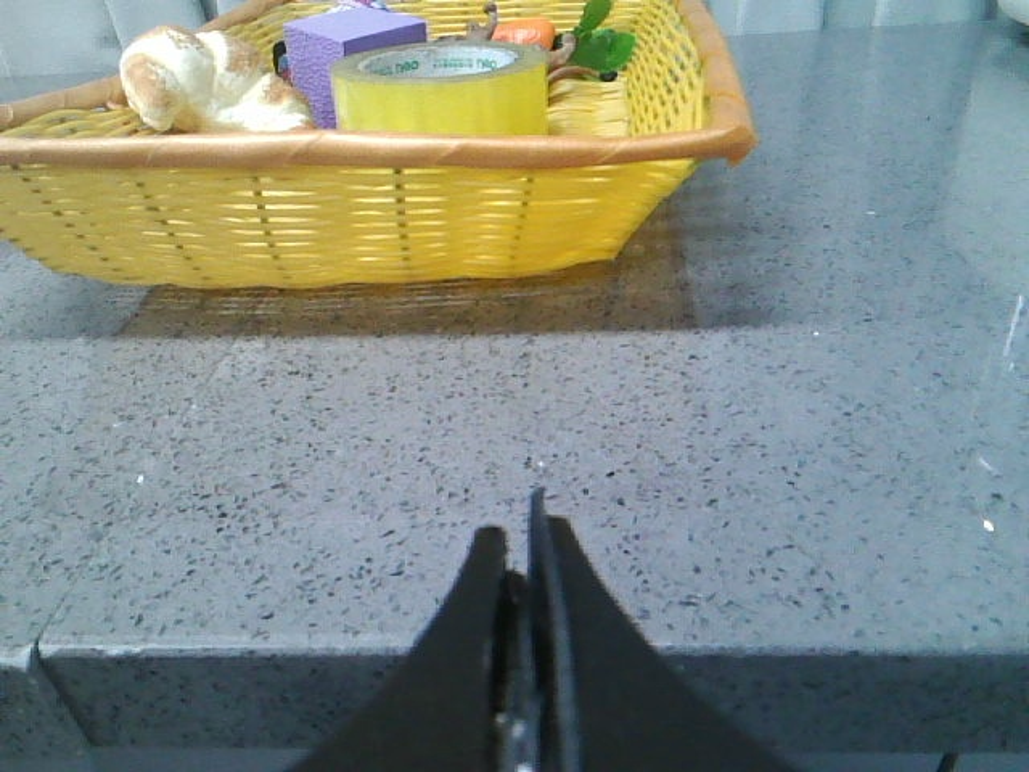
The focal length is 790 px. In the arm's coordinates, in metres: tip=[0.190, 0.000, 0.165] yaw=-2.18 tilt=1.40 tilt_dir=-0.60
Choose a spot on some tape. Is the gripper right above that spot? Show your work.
Tape: at (450, 89)
Spot straight below the gripper: below the picture
Gap right in the picture ≈ -0.029 m
Gap up in the picture ≈ 0.291 m
Picture right, in the arm's axes = (cos(yaw), sin(yaw)) = (cos(-2.18), sin(-2.18)) = (-0.572, -0.820)
Picture up, in the arm's axes = (-sin(yaw), cos(yaw)) = (0.820, -0.572)
Move = gap right × picture right + gap up × picture up = -0.029 × (-0.572, -0.820) + 0.291 × (0.820, -0.572) = (0.255, -0.143) m
Target = tip + move = (0.190, 0.000) + (0.255, -0.143) = (0.445, -0.143) m
Length of the move = √(0.255² + (-0.143)²) = 0.292 m
Lined up (within 0.02 m)? 0.292 ≥ 0.02, so no
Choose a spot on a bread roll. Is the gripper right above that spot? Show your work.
Bread roll: at (201, 82)
Spot straight below the gripper: below the picture
Gap right in the picture ≈ -0.153 m
Gap up in the picture ≈ 0.326 m
Picture right, in the arm's axes = (cos(yaw), sin(yaw)) = (cos(-2.18), sin(-2.18)) = (-0.572, -0.820)
Picture up, in the arm's axes = (-sin(yaw), cos(yaw)) = (0.820, -0.572)
Move = gap right × picture right + gap up × picture up = -0.153 × (-0.572, -0.820) + 0.326 × (0.820, -0.572) = (0.355, -0.061) m
Target = tip + move = (0.190, 0.000) + (0.355, -0.061) = (0.545, -0.061) m
Length of the move = √(0.355² + (-0.061)²) = 0.360 m
Lined up (within 0.02 m)? 0.360 ≥ 0.02, so no
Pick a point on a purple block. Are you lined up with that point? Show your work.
Purple block: at (348, 47)
Spot straight below the gripper: below the picture
Gap right in the picture ≈ -0.088 m
Gap up in the picture ≈ 0.372 m
Picture right, in the arm's axes = (cos(yaw), sin(yaw)) = (cos(-2.18), sin(-2.18)) = (-0.572, -0.820)
Picture up, in the arm's axes = (-sin(yaw), cos(yaw)) = (0.820, -0.572)
Move = gap right × picture right + gap up × picture up = -0.088 × (-0.572, -0.820) + 0.372 × (0.820, -0.572) = (0.355, -0.141) m
Target = tip + move = (0.190, 0.000) + (0.355, -0.141) = (0.545, -0.141) m
Length of the move = √(0.355² + (-0.141)²) = 0.382 m
Lined up (within 0.02 m)? 0.382 ≥ 0.02, so no
